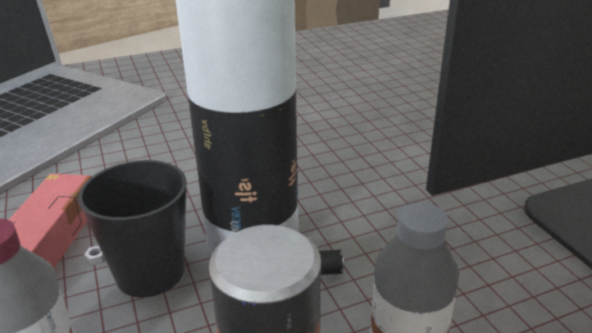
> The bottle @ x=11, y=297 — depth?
The distance from the camera to the bottle @ x=11, y=297 is 0.331 metres.
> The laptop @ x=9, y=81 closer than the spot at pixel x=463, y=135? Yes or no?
No.
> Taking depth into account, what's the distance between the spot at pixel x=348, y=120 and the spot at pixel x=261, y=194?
The actual distance between the spot at pixel x=348, y=120 and the spot at pixel x=261, y=194 is close to 0.304 metres.
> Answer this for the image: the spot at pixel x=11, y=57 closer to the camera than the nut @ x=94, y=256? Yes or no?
No.
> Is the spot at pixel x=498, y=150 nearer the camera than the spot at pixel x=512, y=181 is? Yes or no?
Yes.
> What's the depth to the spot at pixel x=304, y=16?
From where the picture was taken, the spot at pixel x=304, y=16 is about 1.540 metres away.
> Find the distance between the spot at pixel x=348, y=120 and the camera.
The spot at pixel x=348, y=120 sits 0.733 metres from the camera.
